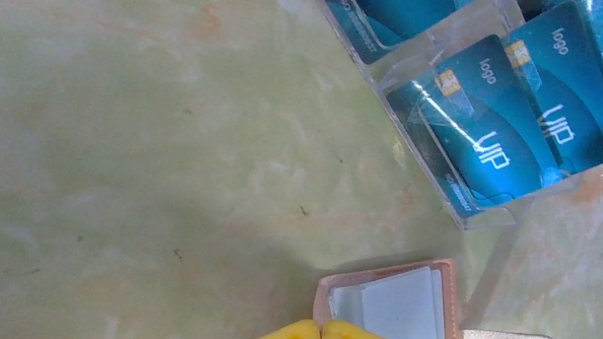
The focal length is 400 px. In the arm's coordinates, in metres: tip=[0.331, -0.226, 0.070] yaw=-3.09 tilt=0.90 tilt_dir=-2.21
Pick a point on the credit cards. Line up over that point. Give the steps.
Credit cards: at (499, 142)
Going straight down, the gripper lands at: (221, 293)
Error right in the image ≈ 0.126 m
Error up in the image ≈ 0.069 m
Image right, in the arm's axes = (cos(yaw), sin(yaw)) = (cos(-3.09), sin(-3.09)) = (-0.999, -0.052)
Image up, in the arm's axes = (-sin(yaw), cos(yaw)) = (0.052, -0.999)
Move = error right × image right + error up × image up = 0.126 × (-0.999, -0.052) + 0.069 × (0.052, -0.999) = (-0.122, -0.075) m
Goal = tip + move = (0.331, -0.226) + (-0.122, -0.075) = (0.209, -0.301) m
Length of the move = √((-0.122)² + (-0.075)²) = 0.143 m
Lined up before the move (within 0.02 m)? 0.143 ≥ 0.02, so no
